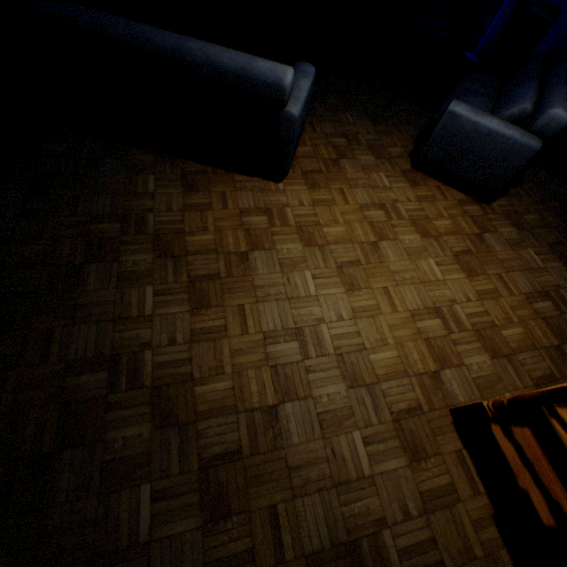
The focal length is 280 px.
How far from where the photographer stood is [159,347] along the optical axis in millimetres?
1913

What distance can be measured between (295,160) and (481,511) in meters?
3.31

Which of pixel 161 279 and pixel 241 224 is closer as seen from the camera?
pixel 161 279

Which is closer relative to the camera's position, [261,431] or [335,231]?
[261,431]

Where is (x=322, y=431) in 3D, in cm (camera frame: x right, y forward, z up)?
(24, 180, -94)

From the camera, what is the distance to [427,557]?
1.55 meters

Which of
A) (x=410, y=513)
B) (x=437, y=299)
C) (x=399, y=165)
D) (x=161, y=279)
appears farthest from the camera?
(x=399, y=165)

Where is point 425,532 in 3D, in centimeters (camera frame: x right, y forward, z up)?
(81, 161, -141)

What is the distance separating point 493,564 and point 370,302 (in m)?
1.67

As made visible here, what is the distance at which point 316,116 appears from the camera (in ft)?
12.4

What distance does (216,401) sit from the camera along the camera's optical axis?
5.89 feet

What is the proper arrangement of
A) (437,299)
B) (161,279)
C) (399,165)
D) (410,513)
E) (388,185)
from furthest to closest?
(399,165) > (388,185) > (437,299) > (161,279) > (410,513)

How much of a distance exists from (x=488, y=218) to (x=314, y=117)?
2460 mm

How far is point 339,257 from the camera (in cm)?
257

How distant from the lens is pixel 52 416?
5.32 feet

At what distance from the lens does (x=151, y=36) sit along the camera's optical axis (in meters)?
2.09

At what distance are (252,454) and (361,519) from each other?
706mm

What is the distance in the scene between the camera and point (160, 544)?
1.42 m

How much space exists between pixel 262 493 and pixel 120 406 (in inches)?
38.2

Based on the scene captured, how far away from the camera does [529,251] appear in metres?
3.01

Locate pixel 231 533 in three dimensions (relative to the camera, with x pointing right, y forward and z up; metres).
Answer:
(-0.27, 1.48, -1.31)

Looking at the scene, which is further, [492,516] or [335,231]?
[335,231]

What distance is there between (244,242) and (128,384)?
4.53ft
